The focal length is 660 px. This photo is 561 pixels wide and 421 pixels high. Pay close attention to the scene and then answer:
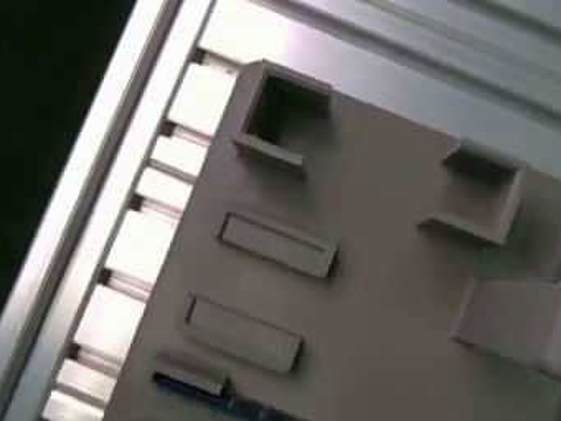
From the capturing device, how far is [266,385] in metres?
0.311

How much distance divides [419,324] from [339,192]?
0.246 feet

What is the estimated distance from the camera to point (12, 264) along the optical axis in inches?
44.37

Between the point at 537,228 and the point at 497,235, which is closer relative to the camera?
the point at 497,235

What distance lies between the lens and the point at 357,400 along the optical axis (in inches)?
12.17

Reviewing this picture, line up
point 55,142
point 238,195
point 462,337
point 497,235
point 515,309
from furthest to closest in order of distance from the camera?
point 55,142 → point 238,195 → point 462,337 → point 497,235 → point 515,309

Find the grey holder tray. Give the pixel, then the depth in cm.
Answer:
[365, 289], 31.3 cm

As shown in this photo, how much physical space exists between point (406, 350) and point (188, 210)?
12.5 cm

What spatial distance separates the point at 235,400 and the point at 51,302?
0.106 metres

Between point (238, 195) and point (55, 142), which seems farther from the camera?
point (55, 142)

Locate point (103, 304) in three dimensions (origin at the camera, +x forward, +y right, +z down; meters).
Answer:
(0.323, -0.087, 0.046)

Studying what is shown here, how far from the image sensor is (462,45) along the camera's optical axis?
1.085 ft

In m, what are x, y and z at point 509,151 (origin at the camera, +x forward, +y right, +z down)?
(0.324, 0.115, -0.030)

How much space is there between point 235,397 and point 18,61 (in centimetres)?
102.5

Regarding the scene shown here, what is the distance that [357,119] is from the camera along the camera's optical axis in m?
0.322

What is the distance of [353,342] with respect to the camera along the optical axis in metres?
0.311

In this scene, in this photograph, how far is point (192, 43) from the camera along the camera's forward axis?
334 mm

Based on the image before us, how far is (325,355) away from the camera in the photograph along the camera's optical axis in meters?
0.311
